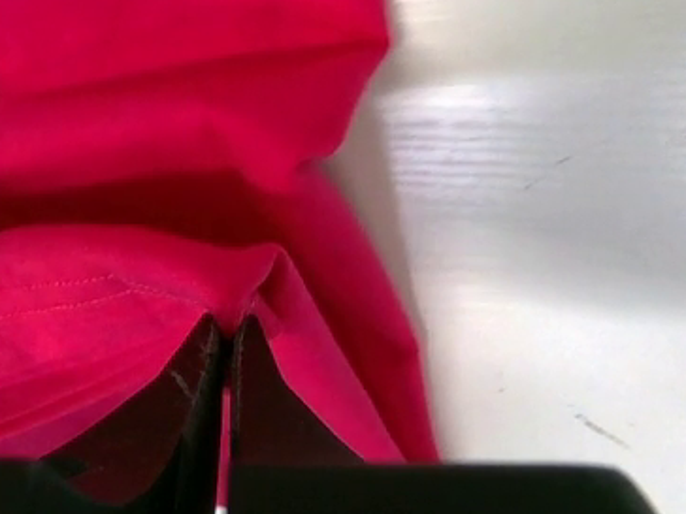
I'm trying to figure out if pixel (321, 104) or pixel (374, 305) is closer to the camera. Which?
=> pixel (321, 104)
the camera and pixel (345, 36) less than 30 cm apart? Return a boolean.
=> true
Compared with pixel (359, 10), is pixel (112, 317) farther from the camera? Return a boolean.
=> true
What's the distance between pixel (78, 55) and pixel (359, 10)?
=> 7.4 cm
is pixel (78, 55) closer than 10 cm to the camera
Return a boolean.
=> false
